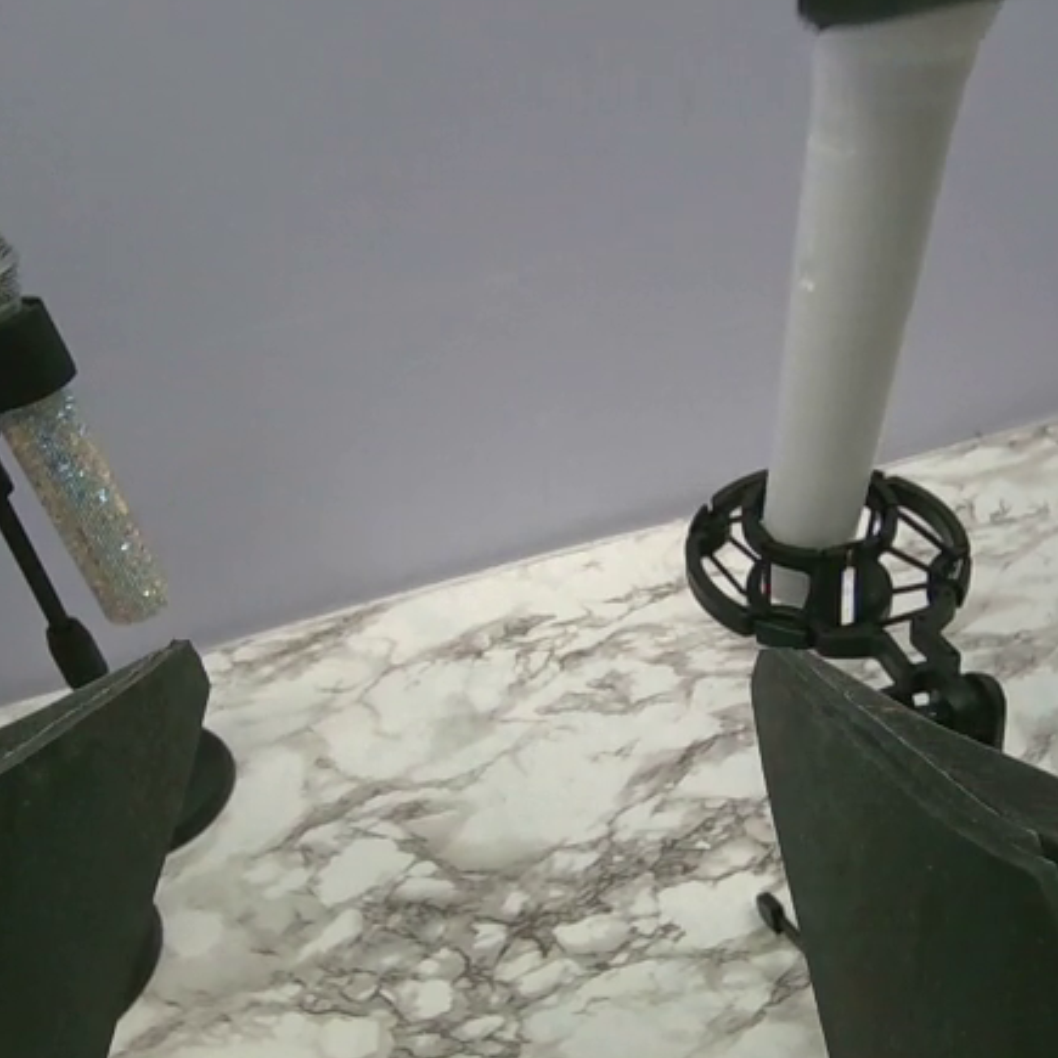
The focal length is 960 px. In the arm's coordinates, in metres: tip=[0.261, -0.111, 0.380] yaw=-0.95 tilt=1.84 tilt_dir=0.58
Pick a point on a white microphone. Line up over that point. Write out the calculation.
White microphone: pixel (888, 81)
Spot straight below the gripper: below the picture
Offset right in the picture ≈ 0.098 m
Offset up in the picture ≈ 0.123 m
Picture right, in the arm's axes = (cos(yaw), sin(yaw)) = (cos(-0.95), sin(-0.95)) = (0.582, -0.813)
Picture up, in the arm's axes = (-sin(yaw), cos(yaw)) = (0.813, 0.582)
Move = offset right × picture right + offset up × picture up = 0.098 × (0.582, -0.813) + 0.123 × (0.813, 0.582) = (0.157, -0.008) m
New position = tip + move = (0.261, -0.111) + (0.157, -0.008) = (0.418, -0.119) m
Length of the move = √(0.157² + (-0.008)²) = 0.157 m
Already lined up (within 0.02 m)? 0.157 ≥ 0.02, so no
